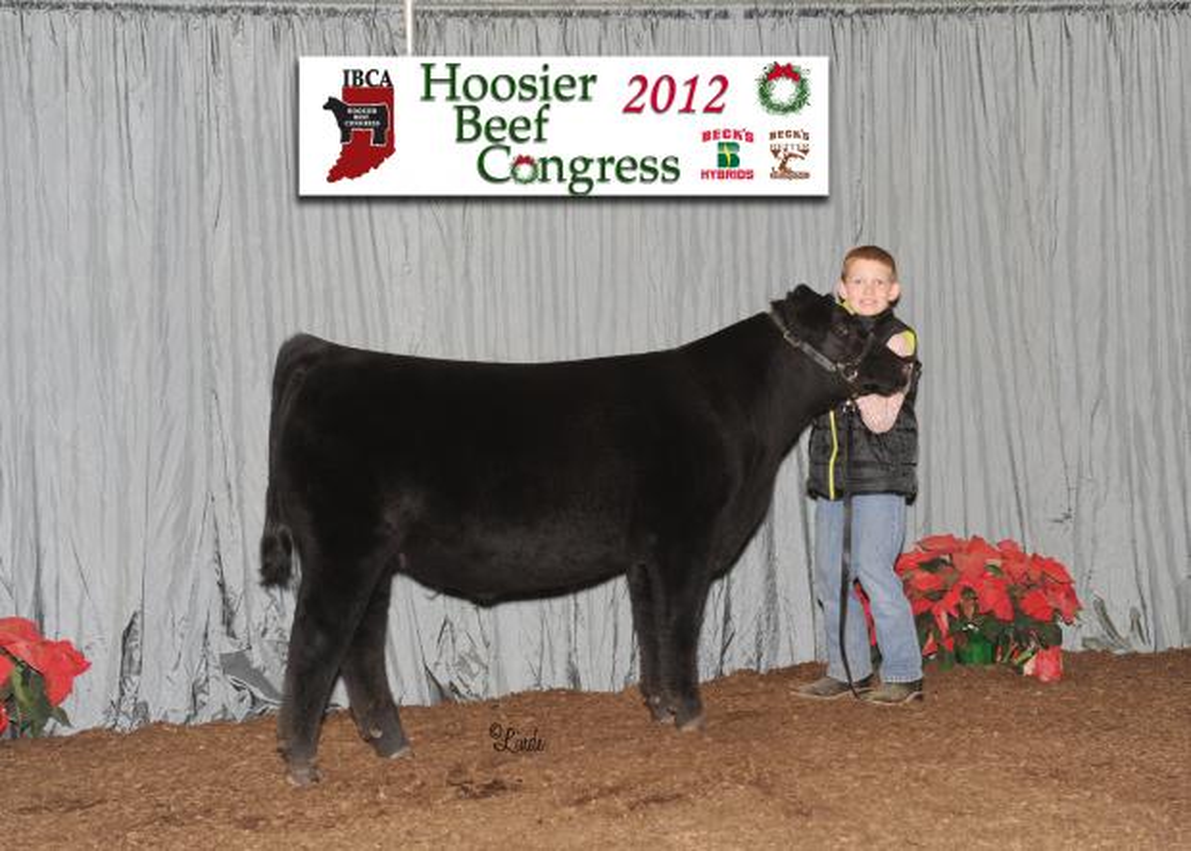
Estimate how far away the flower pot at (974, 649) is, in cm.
544.5
